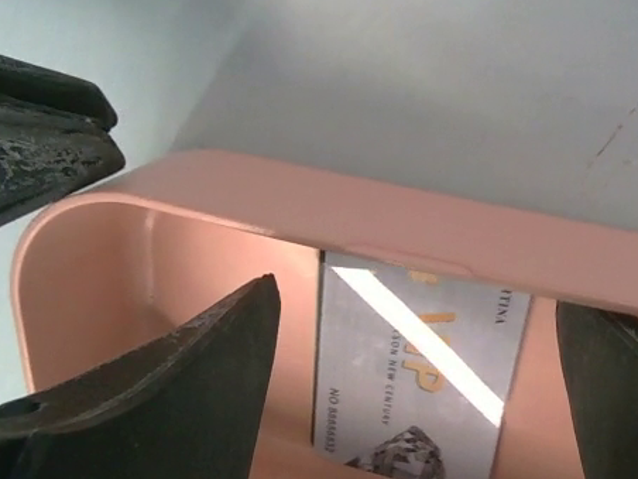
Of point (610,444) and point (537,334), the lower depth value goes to point (610,444).
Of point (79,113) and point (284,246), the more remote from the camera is point (284,246).
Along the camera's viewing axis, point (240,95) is 16.0 cm out.
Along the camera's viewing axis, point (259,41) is 15.2 cm out.
